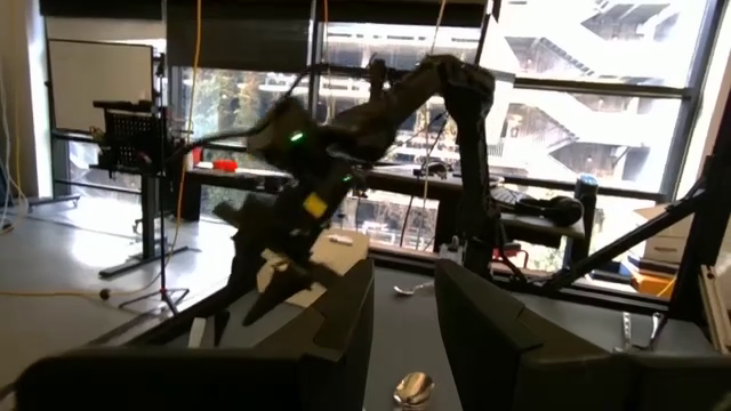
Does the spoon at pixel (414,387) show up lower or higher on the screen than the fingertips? Lower
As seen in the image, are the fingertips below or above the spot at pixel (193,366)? Above
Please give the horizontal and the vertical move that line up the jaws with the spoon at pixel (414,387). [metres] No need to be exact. 0.04 right, 0.25 down
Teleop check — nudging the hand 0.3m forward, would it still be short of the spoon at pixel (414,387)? No
